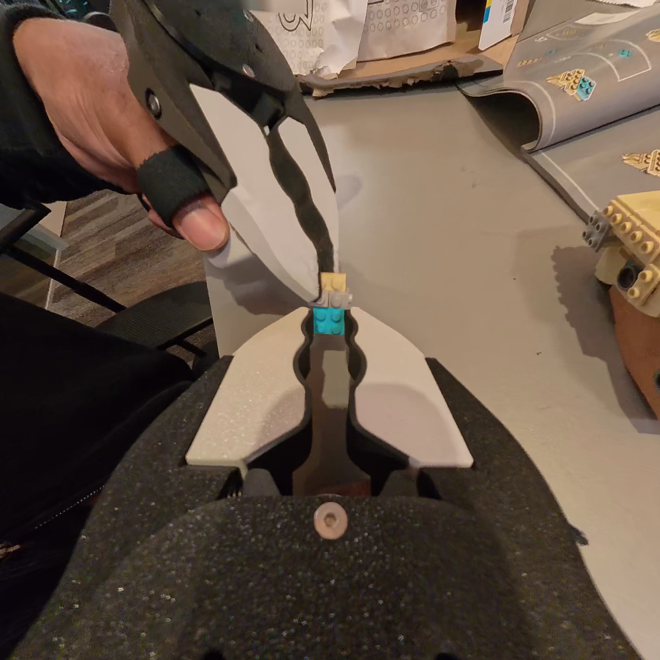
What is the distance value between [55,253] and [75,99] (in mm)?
2751

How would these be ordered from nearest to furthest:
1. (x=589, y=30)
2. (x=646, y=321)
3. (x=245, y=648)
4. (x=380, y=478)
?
(x=245, y=648) → (x=380, y=478) → (x=646, y=321) → (x=589, y=30)

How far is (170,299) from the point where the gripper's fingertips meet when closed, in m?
0.332

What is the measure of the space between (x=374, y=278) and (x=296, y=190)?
81 millimetres

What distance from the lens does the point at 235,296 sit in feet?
0.733

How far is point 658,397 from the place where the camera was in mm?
116

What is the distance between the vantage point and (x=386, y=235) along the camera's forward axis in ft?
0.685

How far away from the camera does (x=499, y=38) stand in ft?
0.868

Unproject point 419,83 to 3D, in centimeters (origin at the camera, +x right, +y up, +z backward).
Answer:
(9.1, 25.1, -28.2)

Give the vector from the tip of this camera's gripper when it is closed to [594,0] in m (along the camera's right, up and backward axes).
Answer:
(0.251, 0.302, -0.118)

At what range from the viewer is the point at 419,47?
29.5 cm

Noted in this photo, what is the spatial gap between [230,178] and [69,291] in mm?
2395

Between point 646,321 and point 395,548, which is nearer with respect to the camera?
point 395,548

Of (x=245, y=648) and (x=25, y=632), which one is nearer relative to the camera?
(x=245, y=648)

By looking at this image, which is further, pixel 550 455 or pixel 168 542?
pixel 550 455

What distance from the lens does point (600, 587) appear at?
106mm

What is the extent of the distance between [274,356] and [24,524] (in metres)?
0.164

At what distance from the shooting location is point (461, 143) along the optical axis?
0.230 m

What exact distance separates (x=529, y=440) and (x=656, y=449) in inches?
1.86

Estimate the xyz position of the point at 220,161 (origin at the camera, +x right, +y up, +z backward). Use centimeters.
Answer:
(-4.1, 6.2, -10.2)

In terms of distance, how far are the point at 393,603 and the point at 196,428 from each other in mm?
54

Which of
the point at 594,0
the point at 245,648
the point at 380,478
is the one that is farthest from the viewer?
the point at 594,0

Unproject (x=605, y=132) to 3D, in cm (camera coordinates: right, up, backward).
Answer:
(18.8, 13.5, -18.9)

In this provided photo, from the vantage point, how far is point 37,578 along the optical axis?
134 millimetres

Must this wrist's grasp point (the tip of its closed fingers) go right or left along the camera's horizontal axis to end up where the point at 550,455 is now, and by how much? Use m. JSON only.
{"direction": "right", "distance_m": 0.102}

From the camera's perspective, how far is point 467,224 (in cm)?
19.4

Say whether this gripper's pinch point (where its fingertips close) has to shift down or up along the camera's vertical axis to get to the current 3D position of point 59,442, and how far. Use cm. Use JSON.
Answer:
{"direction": "down", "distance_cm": 7.6}
